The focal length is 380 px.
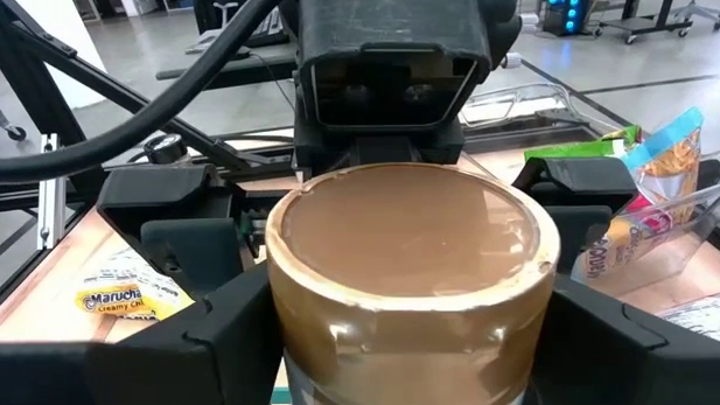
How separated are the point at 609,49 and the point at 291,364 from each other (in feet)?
16.259

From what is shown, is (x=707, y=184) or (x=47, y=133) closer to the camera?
(x=707, y=184)

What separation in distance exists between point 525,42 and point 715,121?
252.7cm

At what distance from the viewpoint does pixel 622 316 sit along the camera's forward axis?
0.217 ft

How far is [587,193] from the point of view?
121mm

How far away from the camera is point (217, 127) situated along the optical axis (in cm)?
258.1

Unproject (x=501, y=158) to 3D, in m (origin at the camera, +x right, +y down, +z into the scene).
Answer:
(0.202, -0.064, 0.541)

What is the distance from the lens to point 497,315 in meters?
0.062

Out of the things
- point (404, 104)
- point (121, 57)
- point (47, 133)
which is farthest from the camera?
point (121, 57)

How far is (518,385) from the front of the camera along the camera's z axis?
0.251 feet

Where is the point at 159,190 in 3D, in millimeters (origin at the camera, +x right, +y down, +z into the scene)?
(-62, -4, 117)

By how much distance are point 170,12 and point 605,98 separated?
5.462m

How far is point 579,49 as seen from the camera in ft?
13.307

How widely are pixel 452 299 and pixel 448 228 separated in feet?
0.091

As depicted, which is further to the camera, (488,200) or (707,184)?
(707,184)

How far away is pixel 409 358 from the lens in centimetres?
6.4

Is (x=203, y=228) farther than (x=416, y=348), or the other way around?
(x=203, y=228)

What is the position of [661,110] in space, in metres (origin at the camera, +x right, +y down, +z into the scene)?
(2.165, -0.662, 2.676)

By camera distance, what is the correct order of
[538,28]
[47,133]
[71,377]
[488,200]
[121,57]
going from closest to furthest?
[71,377]
[488,200]
[47,133]
[121,57]
[538,28]

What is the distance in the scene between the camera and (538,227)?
8.0cm

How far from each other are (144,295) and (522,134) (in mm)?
520

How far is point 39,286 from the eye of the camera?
1.373ft

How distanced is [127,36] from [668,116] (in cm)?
607.6
